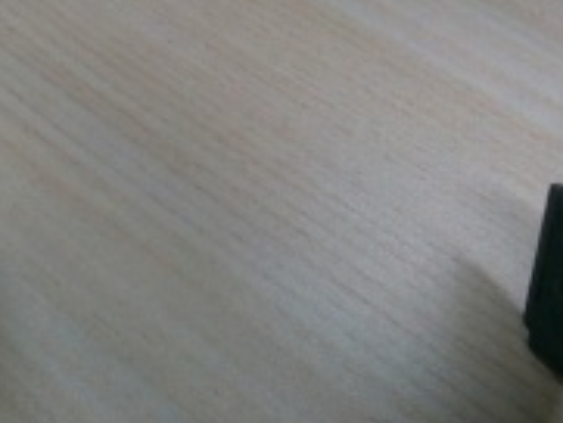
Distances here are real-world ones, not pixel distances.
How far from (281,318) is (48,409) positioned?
0.116 feet

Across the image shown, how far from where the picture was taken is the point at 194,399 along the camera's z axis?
0.095 metres

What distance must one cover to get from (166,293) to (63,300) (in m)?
0.015

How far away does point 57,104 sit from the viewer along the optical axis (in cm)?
11.0

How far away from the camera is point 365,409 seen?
0.323ft

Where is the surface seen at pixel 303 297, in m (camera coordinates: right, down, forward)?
(0.003, 0.013, 0.103)

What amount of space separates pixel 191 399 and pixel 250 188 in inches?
1.33

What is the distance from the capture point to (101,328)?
0.315 feet

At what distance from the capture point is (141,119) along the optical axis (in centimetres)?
11.1

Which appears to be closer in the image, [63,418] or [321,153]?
[63,418]

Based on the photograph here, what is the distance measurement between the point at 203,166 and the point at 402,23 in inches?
1.87

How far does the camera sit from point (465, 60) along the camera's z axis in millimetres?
126

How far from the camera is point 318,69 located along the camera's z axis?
0.121 m

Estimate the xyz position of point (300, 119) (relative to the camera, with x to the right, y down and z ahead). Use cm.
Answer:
(0.3, -1.6, 11.6)

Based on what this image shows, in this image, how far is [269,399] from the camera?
9.7 centimetres

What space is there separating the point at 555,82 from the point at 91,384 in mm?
94

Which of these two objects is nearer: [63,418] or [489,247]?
[63,418]

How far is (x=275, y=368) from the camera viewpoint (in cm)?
9.8

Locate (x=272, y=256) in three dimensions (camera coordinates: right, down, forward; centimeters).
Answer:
(-0.2, 0.7, 10.5)

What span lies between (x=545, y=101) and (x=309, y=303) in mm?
57

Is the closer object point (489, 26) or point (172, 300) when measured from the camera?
point (172, 300)
